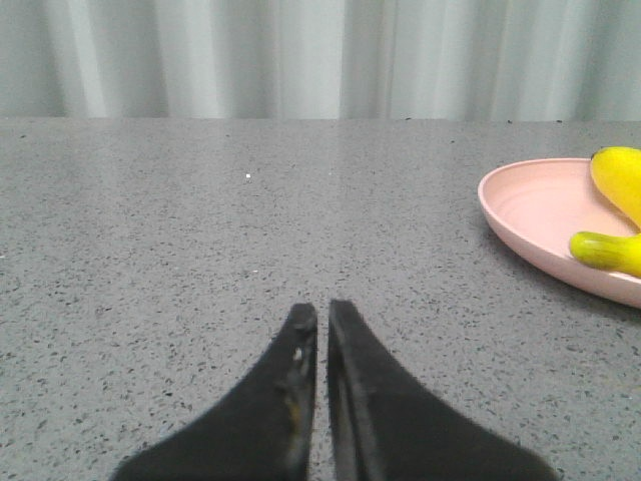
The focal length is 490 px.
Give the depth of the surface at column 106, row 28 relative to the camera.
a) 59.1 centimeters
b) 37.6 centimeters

a

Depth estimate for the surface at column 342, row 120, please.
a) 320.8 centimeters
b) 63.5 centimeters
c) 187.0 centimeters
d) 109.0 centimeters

b

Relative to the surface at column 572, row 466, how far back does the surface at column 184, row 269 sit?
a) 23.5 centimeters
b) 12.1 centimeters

b

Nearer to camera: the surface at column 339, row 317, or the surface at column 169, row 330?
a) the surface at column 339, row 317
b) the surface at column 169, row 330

a

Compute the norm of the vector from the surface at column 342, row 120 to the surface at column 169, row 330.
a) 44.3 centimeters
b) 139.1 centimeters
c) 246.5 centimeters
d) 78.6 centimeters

a

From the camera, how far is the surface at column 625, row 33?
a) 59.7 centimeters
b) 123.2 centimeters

a

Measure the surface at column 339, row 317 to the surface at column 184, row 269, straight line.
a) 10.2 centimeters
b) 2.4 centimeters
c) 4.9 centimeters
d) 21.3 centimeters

d

